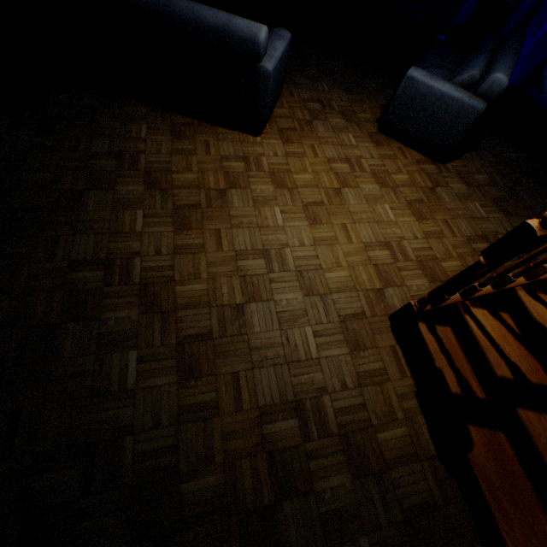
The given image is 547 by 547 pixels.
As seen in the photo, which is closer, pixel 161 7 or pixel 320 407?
pixel 320 407

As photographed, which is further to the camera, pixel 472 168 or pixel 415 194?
pixel 472 168

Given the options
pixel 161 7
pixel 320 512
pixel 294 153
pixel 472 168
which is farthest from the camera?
pixel 472 168

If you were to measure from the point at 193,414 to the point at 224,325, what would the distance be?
606mm

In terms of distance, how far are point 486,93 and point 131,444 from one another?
14.7ft

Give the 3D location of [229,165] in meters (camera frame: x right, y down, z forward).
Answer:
(-0.47, -1.15, 2.91)

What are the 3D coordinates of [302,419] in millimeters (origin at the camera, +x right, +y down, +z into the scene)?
(189, 962, 1806)

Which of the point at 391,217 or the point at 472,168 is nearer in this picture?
the point at 391,217

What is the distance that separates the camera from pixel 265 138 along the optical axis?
10.7 feet

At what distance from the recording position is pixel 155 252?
2.24 m

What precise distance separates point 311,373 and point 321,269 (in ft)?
2.95

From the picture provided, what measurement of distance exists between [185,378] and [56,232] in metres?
1.57

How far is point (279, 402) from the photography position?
1.83m

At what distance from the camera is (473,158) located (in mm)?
3834

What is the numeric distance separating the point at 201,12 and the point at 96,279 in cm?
242

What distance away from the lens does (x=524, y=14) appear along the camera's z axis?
15.2ft

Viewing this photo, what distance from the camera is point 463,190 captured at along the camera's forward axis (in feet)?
11.2

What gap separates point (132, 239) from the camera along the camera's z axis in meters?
2.26

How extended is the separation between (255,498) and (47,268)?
6.89 feet

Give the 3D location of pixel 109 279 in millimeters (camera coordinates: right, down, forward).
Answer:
(-1234, 42, 2062)

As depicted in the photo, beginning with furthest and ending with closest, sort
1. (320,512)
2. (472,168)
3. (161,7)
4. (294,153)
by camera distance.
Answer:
(472,168), (294,153), (161,7), (320,512)

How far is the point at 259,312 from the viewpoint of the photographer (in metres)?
2.13

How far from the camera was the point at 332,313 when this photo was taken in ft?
7.34
